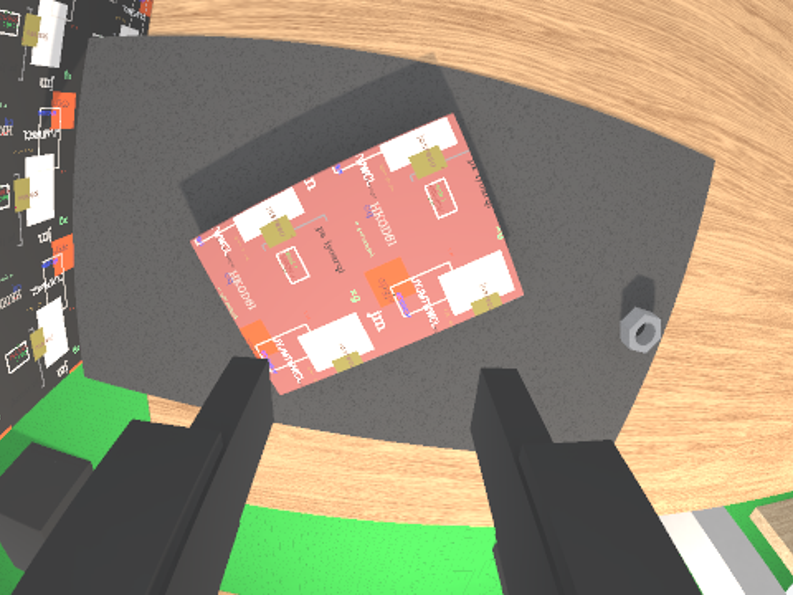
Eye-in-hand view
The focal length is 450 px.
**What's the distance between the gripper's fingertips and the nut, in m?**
0.394 m

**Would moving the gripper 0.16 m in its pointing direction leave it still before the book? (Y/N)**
Y

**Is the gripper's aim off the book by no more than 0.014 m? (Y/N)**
N

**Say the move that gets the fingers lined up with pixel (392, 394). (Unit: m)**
0.012 m to the right, 0.175 m down

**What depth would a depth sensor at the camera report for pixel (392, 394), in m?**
0.430 m

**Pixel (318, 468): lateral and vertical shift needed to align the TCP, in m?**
0.069 m to the left, 0.276 m down

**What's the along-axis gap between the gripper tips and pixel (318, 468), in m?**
0.263 m

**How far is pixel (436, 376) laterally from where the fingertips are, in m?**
0.054 m to the right

